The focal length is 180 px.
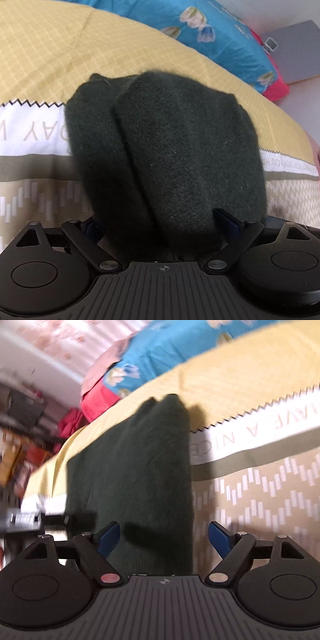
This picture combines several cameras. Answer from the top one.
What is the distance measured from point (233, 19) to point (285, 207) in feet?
4.006

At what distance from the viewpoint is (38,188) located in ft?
0.427

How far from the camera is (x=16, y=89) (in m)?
0.129

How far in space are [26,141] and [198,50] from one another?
32.43 inches

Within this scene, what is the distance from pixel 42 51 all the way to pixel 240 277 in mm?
249

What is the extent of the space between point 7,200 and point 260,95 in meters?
0.588

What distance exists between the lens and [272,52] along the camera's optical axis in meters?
1.026

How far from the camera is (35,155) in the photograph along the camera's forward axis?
135 millimetres

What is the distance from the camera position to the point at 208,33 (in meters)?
0.642

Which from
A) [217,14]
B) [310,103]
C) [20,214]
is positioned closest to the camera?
[20,214]

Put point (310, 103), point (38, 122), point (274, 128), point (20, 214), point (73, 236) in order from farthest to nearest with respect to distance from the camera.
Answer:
1. point (310, 103)
2. point (274, 128)
3. point (38, 122)
4. point (20, 214)
5. point (73, 236)

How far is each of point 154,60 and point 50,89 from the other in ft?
0.499

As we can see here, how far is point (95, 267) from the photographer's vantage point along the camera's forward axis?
0.194 ft

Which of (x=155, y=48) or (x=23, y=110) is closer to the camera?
(x=23, y=110)

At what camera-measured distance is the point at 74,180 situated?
0.495ft

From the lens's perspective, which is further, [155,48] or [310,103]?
[310,103]

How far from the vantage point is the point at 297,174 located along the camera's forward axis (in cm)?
44.7

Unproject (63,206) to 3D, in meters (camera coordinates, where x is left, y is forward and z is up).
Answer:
(0.083, 0.139, -0.039)

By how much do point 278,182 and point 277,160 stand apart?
5.8cm

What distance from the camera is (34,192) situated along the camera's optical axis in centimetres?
12.7

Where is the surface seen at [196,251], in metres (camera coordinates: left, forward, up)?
(-0.028, 0.126, -0.070)

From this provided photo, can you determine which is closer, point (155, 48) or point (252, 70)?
point (155, 48)

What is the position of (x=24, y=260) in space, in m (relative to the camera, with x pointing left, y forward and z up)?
(0.057, 0.052, -0.040)
